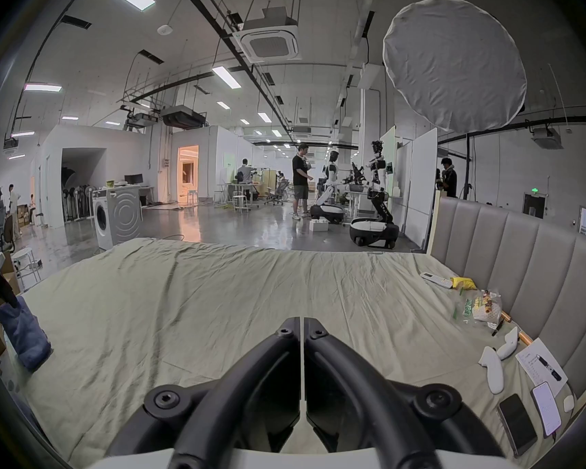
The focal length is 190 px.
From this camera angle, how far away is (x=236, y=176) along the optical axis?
5951 mm

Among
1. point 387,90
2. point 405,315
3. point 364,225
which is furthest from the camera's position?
point 387,90

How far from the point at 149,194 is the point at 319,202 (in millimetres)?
6290

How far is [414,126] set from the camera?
530.9 centimetres

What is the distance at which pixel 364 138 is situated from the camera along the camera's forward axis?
16.925 feet

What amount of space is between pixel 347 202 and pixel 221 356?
453.1 cm

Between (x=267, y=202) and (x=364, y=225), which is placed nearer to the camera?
(x=364, y=225)

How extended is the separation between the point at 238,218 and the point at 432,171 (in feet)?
13.188

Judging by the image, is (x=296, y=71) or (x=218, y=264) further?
(x=296, y=71)

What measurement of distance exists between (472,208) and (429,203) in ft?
6.281

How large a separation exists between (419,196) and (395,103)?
16.027ft

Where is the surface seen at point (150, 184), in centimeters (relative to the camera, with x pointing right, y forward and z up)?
(-537.9, 593.8, 189.1)

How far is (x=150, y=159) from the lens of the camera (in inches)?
226.23

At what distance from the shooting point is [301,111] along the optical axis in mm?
6931

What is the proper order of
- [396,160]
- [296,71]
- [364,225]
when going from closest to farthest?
[364,225] → [396,160] → [296,71]

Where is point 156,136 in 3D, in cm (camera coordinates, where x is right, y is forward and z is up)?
(-519.3, 558.6, 367.6)

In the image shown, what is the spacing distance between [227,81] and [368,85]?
3.441 meters

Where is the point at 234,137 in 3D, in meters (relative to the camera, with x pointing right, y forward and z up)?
(-2.417, 7.159, 3.965)

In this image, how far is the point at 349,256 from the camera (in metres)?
0.952

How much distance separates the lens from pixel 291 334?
0.086 meters

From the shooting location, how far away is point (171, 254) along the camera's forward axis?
0.863 metres

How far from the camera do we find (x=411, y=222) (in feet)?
9.367

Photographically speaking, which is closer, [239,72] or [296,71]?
[239,72]
